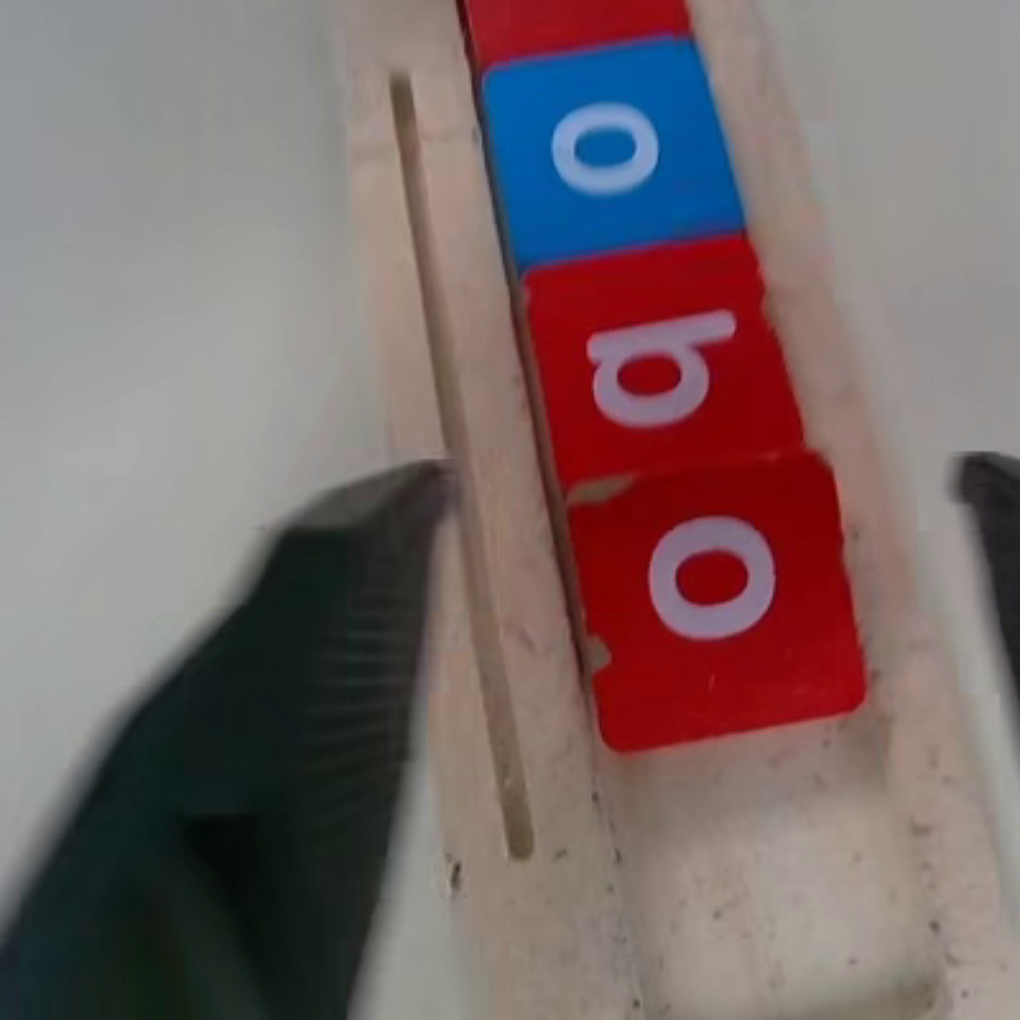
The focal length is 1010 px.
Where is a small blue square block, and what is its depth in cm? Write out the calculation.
Location: (608, 138)
Endpoints: (495, 171), (721, 130)
Span in pixels = √((721 − 495)² + (171 − 130)²) = 230 px
Real span ≈ 2.8 cm
Depth = focal length × real span ÷ span in pixels = 1010 × 2.8 ÷ 230 = 12.3 cm
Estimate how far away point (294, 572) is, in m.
0.074
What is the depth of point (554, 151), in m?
0.124
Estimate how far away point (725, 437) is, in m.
0.111
